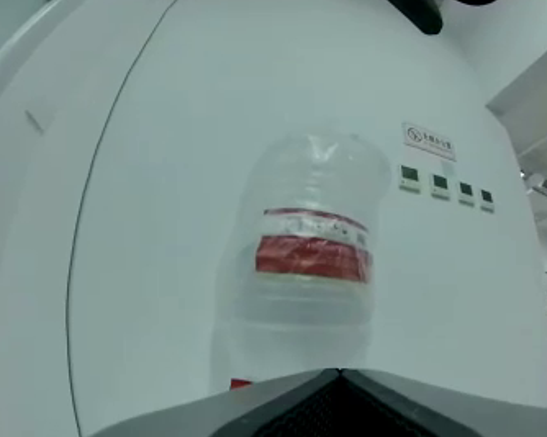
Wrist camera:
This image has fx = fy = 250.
Operator: Need to know the nearer one: the bottle at pixel (x=305, y=262) or pixel (x=436, y=259).
Robot: It looks like the bottle at pixel (x=305, y=262) is nearer.
Operator: how far is it pixel (x=336, y=90) to the bottle at pixel (x=305, y=262)
Robot: Estimated: 809 mm.
Operator: Tell me the distance from the camera to pixel (x=459, y=249).
Robot: Its depth is about 691 mm.
Operator: which is nearer, pixel (x=300, y=243) or pixel (x=284, y=162)
Robot: Pixel (x=300, y=243).
